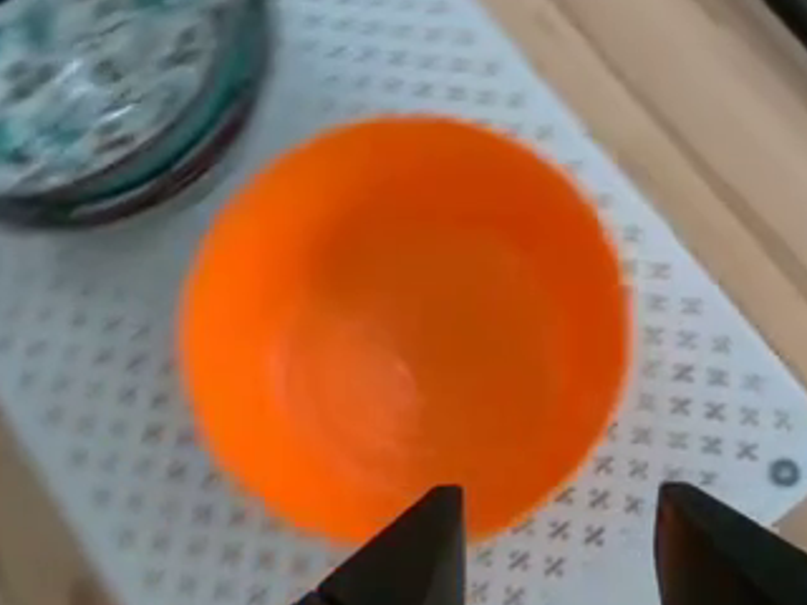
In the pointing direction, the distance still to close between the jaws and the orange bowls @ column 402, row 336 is 145 millimetres.
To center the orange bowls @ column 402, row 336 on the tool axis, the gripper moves 39 millimetres to the left and 21 millimetres down.
